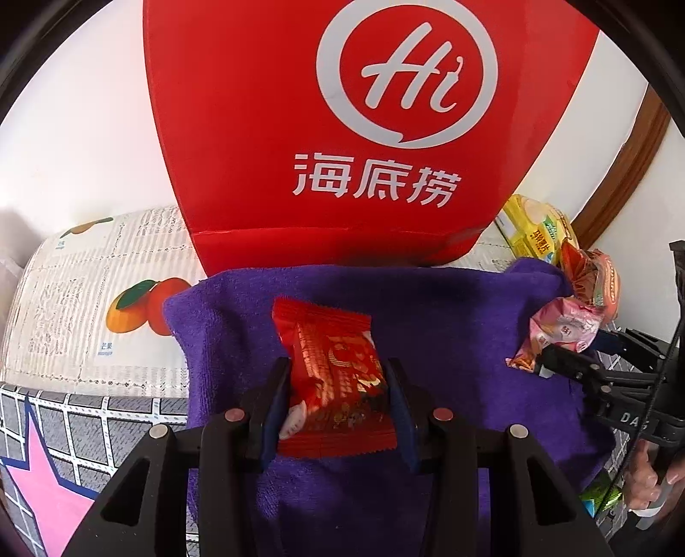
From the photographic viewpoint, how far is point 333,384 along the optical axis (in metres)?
0.09

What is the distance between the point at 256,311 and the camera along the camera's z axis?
0.490 ft

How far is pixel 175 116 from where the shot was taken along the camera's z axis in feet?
0.25

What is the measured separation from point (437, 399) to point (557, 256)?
237 millimetres

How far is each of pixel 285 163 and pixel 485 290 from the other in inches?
6.74

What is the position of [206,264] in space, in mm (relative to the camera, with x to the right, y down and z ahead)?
(-91, -23, 167)

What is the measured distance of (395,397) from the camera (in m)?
0.09

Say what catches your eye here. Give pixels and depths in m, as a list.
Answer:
- red snack packet (338,376): 0.093 m
- purple towel (449,309): 0.183 m
- red paper bag (266,128): 0.096 m

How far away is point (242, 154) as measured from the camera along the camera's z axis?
0.10 meters

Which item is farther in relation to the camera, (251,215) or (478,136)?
(251,215)

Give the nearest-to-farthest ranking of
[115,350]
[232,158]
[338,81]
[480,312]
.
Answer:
1. [338,81]
2. [232,158]
3. [115,350]
4. [480,312]

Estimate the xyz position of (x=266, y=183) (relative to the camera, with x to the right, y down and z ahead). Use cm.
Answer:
(-3.7, -5.9, 12.4)

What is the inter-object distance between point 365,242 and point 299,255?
1.76 inches

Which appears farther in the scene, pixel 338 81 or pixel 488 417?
pixel 488 417

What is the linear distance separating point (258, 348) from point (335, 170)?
0.350ft

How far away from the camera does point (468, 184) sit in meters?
0.14

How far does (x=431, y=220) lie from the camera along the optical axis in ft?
0.54

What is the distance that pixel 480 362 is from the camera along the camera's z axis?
0.18m
